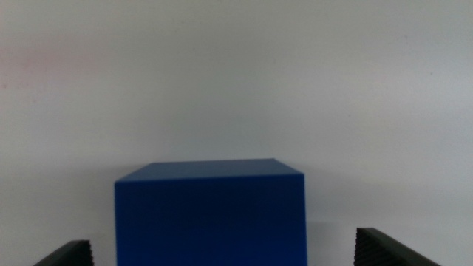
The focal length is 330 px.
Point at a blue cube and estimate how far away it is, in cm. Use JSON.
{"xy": [211, 215], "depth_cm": 10.3}
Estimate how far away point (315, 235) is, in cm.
15.0
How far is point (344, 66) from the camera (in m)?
0.146
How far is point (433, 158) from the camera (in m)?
0.148
